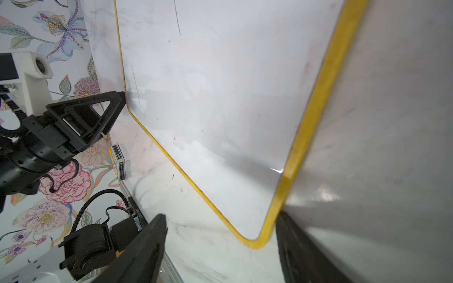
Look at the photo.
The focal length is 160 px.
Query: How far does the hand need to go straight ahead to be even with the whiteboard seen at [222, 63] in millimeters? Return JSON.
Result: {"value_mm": 40}
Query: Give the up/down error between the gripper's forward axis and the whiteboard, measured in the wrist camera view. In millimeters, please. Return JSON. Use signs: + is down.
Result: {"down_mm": -82}
